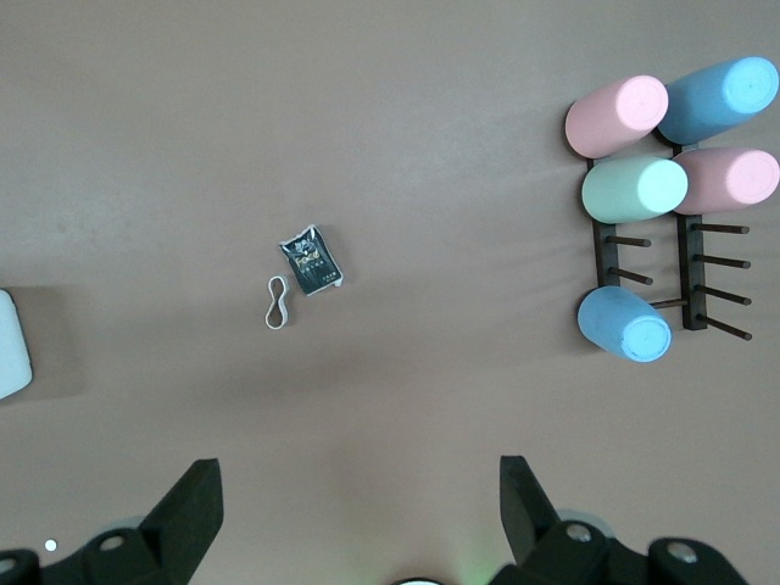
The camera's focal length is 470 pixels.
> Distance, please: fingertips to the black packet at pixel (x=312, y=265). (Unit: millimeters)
The black packet at pixel (x=312, y=265) is 447 mm away.
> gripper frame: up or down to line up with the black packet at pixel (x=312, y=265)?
To aim directly at the black packet at pixel (x=312, y=265), the end effector must shift, in its own frame, up.
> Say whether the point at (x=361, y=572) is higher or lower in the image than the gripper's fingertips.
The point at (x=361, y=572) is lower in the image.
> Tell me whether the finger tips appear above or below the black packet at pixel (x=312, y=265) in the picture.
In the picture, the finger tips are below the black packet at pixel (x=312, y=265).
